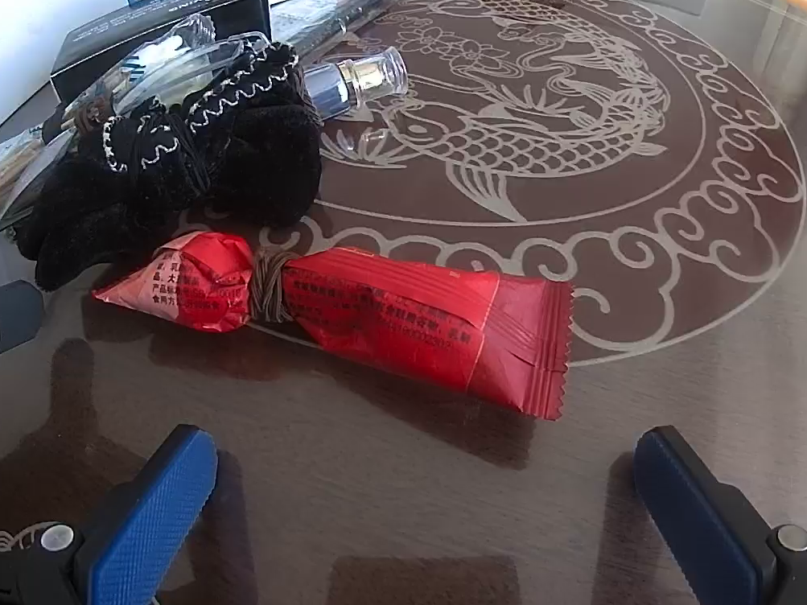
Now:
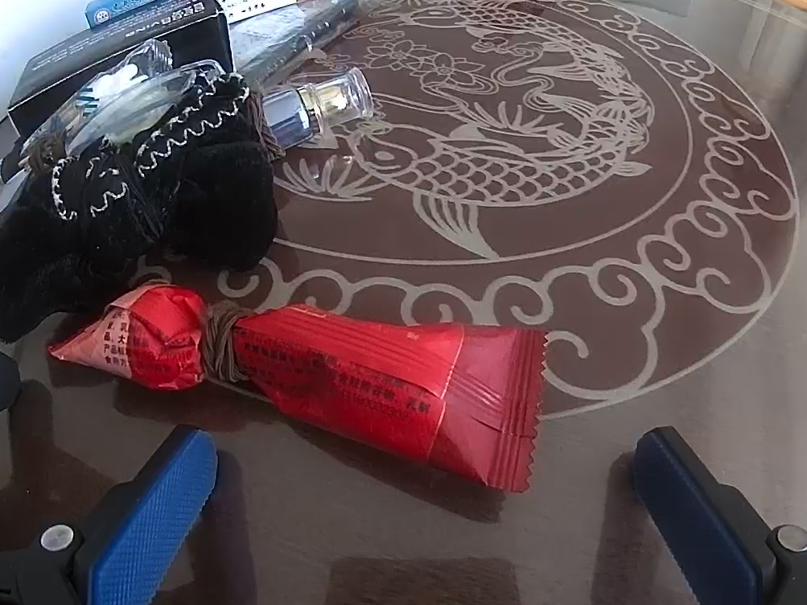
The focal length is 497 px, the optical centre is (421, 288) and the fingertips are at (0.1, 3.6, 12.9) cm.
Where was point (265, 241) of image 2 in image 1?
[309, 198]
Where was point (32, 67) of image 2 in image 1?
[73, 39]
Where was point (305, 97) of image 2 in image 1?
[344, 71]
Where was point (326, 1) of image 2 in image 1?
out of view
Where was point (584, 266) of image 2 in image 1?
[605, 232]
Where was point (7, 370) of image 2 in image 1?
[33, 302]
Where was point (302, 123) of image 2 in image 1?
[340, 96]
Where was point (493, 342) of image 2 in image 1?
[525, 288]
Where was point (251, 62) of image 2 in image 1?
[287, 41]
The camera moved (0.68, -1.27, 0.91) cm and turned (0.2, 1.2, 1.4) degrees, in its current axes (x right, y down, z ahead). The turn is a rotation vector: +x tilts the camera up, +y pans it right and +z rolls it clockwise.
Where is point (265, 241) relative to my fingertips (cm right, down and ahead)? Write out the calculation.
Same point in image 1: (309, 198)
Lens distortion: small
Corrected for the turn = (309, 198) rotated by (-0.2, -1.2, -1.4) degrees = (296, 202)
Parallax in y = 202 - 241 = -39 px
Pixels from centre = 202 - 288 = -86 px
Depth = (focal length * move down - pixels from centre * move ahead) / parallax = (497 * (-1.27) - (-86) * 0.91) / (-39) = (-631.19 - (-78.26)) / (-39) = -552.93 / (-39) = 14.2 cm
Right of the camera ≈ -4.6 cm
Down from the camera ≈ -1.4 cm
From the fingertips = (right, down, depth) - fingertips = (-4.6, -1.4, 14.2) - (0.1, 3.6, 12.9) = (-4.7, -5.0, 1.3) cm
Between the fingers? no
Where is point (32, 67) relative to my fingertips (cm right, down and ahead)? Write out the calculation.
Same point in image 1: (73, 39)
Lens distortion: too large to triangulate
Estimated depth ≈ 16.1 cm
Right of the camera ≈ -18.2 cm
Down from the camera ≈ -10.3 cm
From the fingertips = (right, down, depth) - fingertips = (-18.2, -10.3, 16.1) - (0.1, 3.6, 12.9) = (-18.3, -13.9, 3.2) cm
Between the fingers? no
